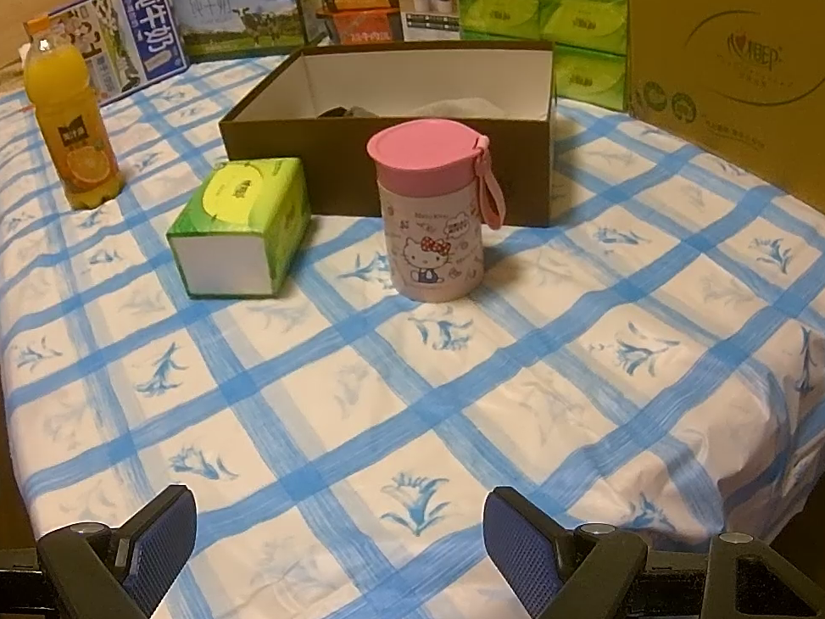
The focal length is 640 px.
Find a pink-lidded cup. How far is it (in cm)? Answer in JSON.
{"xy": [433, 166], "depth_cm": 46.6}
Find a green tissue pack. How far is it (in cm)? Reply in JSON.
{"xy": [240, 227], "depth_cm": 55.0}
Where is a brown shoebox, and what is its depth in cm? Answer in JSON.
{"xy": [287, 97], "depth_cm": 77.4}
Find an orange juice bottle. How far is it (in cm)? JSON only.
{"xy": [61, 93], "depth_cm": 71.6}
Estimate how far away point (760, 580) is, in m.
0.069
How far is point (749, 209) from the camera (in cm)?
57.0
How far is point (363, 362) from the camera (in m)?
0.517
